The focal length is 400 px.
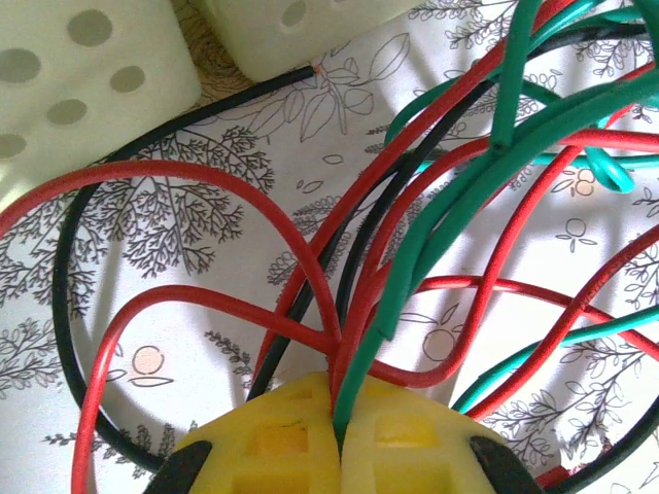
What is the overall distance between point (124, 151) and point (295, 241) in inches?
2.40

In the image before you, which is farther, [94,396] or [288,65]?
[288,65]

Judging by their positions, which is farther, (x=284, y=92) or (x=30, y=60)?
(x=284, y=92)

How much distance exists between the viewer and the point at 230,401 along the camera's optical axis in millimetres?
97

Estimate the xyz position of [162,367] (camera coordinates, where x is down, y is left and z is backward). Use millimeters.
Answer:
(30, 42, -99)

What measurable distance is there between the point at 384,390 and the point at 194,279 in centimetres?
5.6

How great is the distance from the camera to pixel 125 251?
0.105 meters

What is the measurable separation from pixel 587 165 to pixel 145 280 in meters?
0.127

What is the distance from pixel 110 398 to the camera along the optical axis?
0.316 feet

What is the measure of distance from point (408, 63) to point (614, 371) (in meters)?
0.104

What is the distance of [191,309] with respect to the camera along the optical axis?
0.336 feet

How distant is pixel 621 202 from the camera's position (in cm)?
11.4

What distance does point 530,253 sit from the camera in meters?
0.110

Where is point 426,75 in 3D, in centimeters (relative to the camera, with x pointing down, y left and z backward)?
(-5.3, -2.9, -12.2)

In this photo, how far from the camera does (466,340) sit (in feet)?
0.325

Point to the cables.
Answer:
(412,257)

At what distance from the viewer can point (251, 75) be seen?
0.364ft
